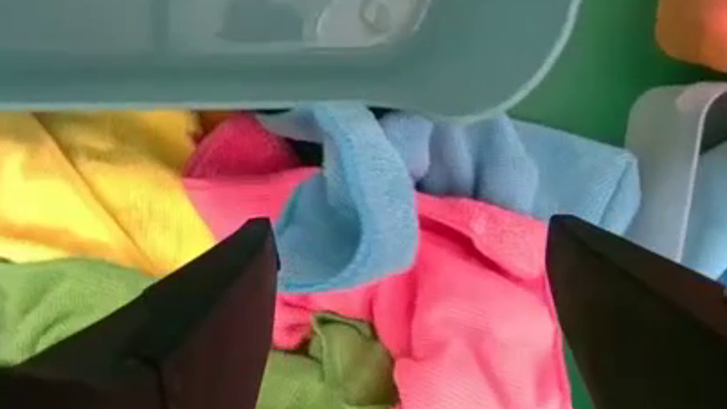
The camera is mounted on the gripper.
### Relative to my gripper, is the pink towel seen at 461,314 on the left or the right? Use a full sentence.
Relative to my fingers, the pink towel seen at 461,314 is on my right.

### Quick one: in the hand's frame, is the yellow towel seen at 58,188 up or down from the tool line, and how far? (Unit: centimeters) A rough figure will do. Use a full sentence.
For the arm to point straight at the yellow towel seen at 58,188, its up/down shift in the gripper's frame is 5 centimeters down.

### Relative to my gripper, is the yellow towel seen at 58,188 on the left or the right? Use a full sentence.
Relative to my fingers, the yellow towel seen at 58,188 is on my left.

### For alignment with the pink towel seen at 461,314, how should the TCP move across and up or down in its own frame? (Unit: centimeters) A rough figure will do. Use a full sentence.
To line the gripper up with the pink towel seen at 461,314 in its own frame, it should move 3 centimeters right and 9 centimeters down.

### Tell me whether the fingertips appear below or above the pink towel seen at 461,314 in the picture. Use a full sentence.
The fingertips appear above the pink towel seen at 461,314 in the picture.

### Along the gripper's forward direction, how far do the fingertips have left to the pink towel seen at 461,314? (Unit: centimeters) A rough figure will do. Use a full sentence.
Counting only the direction the gripper points, the pink towel seen at 461,314 is ahead of the jaw tips by 11 centimeters.

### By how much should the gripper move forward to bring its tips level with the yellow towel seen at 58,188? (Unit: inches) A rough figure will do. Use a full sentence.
Only counting the approach direction, the yellow towel seen at 58,188 is forward of the fingertip plane by 5 inches.

